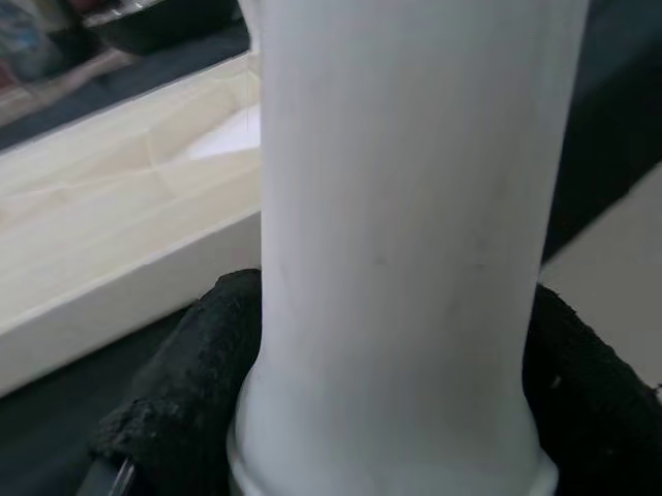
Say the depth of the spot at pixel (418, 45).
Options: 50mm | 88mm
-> 50mm
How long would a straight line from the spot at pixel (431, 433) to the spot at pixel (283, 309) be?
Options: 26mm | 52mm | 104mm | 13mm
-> 26mm
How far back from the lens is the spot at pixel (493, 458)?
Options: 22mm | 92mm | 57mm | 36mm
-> 57mm
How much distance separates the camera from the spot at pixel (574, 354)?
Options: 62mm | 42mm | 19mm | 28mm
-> 62mm
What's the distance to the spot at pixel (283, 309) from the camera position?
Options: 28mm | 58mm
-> 58mm
